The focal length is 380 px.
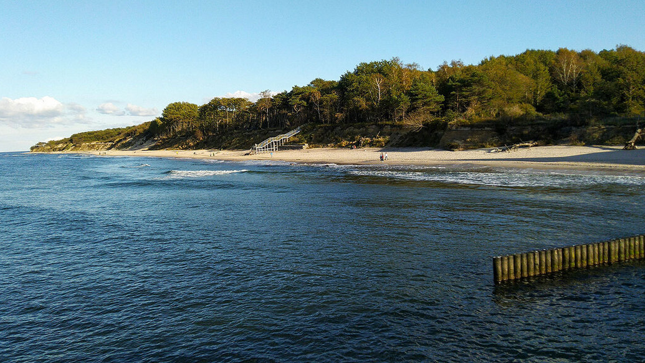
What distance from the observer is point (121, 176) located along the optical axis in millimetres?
57497

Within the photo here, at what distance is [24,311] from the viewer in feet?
37.4

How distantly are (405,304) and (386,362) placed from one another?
118 inches

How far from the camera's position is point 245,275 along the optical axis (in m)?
13.8

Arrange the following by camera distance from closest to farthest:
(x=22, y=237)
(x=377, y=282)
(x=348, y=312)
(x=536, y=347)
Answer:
1. (x=536, y=347)
2. (x=348, y=312)
3. (x=377, y=282)
4. (x=22, y=237)

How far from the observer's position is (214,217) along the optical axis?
24426 millimetres

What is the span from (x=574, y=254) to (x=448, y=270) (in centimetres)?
431

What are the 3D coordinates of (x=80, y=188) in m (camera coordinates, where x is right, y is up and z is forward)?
(-28.83, -0.79, 43.86)

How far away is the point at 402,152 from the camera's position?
6715cm

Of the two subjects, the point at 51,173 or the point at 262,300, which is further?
the point at 51,173

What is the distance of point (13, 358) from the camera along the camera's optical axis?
28.9ft

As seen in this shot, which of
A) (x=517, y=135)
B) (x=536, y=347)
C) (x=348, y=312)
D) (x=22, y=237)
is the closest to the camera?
(x=536, y=347)

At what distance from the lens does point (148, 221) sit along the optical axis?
24.0 meters

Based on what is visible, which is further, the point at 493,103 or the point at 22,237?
the point at 493,103

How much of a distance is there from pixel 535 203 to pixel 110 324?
24.0 m

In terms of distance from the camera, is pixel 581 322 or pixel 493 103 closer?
pixel 581 322

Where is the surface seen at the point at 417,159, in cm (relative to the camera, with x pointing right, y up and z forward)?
(1426, 328, 5768)

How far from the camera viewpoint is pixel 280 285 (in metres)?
12.7

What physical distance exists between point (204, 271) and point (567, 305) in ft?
39.3

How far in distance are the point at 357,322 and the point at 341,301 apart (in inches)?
51.0

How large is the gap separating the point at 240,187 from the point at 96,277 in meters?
24.9

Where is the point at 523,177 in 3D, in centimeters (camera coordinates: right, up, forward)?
(1883, 35, 3651)

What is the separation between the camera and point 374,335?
952 centimetres
